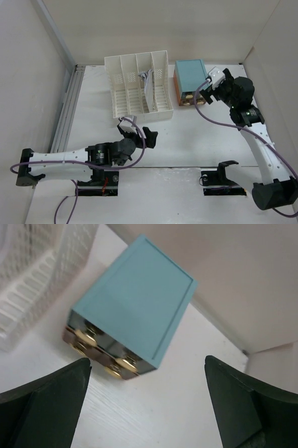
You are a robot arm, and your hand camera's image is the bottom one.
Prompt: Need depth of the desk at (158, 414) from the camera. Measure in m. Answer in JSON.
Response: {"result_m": 0.452}

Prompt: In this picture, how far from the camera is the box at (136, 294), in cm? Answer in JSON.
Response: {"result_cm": 35.1}

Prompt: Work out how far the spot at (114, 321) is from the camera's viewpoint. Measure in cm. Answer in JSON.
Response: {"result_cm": 31.4}

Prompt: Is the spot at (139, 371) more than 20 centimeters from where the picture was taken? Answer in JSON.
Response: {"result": true}

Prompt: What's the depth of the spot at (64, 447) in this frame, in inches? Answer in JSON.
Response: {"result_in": 4.2}

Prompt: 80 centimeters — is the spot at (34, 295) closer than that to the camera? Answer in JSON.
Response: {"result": true}

